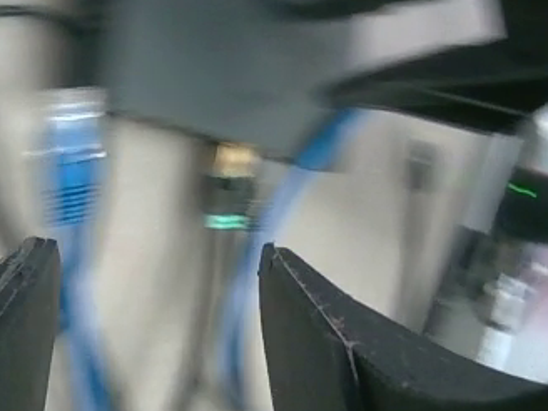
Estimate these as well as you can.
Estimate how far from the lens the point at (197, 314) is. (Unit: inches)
11.5 inches.
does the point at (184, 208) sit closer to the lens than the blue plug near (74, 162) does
No.
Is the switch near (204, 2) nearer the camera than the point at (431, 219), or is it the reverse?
The switch near (204, 2).
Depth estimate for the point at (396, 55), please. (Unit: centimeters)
41.6 centimeters.
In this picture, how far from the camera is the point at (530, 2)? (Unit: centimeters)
26.6 centimeters.
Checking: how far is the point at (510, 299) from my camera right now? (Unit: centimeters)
58.8 centimeters.
